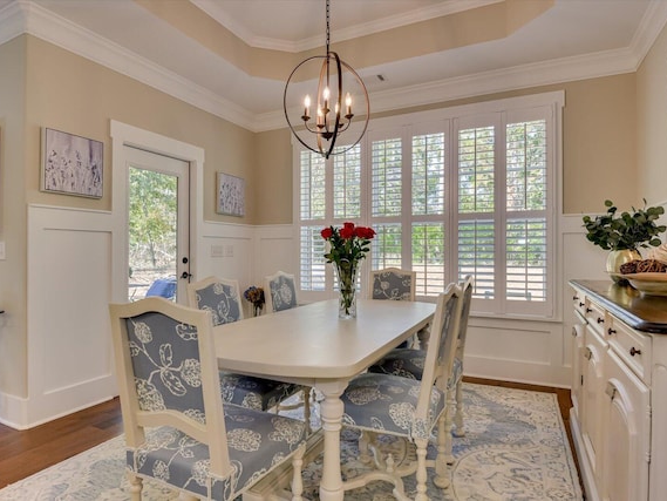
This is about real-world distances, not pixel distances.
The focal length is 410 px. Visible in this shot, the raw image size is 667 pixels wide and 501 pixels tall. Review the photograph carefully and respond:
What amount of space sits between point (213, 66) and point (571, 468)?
3.77m

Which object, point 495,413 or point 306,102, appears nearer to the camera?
point 306,102

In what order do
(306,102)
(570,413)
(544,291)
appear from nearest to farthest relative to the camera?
1. (306,102)
2. (570,413)
3. (544,291)

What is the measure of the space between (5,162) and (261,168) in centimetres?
256

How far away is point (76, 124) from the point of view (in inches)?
113

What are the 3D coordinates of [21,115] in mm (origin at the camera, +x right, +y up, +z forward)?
(-2038, 881, 2593)

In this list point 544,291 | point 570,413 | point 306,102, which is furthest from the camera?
point 544,291

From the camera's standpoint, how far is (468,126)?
3.78m

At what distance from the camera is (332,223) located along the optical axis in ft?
14.4

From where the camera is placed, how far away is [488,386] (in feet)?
11.5

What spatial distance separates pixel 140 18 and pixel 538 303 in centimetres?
378

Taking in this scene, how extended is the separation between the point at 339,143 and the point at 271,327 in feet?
9.03

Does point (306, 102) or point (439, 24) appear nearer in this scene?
point (306, 102)

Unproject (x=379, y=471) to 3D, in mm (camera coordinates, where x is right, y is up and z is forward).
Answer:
(215, -1047, 1952)

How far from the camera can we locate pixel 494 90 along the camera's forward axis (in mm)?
3724

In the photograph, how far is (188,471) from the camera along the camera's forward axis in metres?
1.25

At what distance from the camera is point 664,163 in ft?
8.85

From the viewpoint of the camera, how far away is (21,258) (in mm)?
2591

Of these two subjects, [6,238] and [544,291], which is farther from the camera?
[544,291]

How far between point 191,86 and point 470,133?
8.62 ft

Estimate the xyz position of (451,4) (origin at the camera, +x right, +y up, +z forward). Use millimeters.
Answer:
(904, 1887, 3173)

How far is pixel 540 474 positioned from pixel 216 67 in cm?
369

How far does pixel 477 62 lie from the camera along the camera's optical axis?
3506 mm
